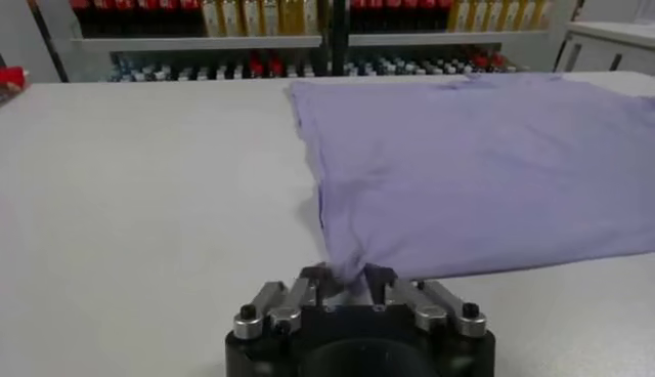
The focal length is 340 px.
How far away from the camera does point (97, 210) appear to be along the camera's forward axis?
11.50 inches

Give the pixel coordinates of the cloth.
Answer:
(481,165)

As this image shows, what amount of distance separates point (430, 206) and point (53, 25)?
4.680 feet

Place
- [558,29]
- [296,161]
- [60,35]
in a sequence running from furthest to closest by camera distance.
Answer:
[558,29] → [60,35] → [296,161]

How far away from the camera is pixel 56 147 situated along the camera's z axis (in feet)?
1.259

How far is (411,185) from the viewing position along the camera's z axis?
0.328m

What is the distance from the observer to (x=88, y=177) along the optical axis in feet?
1.093

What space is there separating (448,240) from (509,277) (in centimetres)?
4.9

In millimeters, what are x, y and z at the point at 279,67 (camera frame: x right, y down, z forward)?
(-197, -520, 1385)

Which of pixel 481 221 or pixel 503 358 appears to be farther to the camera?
pixel 481 221

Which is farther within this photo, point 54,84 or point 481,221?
point 54,84

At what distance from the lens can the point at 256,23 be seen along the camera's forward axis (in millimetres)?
1263

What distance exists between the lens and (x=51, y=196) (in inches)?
12.11

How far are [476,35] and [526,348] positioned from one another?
147.8cm

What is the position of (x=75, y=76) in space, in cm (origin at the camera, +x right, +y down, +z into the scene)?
(-93.7, -43.5, 124.0)

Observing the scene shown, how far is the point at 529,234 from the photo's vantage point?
27.8 cm

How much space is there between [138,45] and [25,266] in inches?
48.60

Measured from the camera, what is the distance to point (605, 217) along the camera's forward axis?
30.0cm
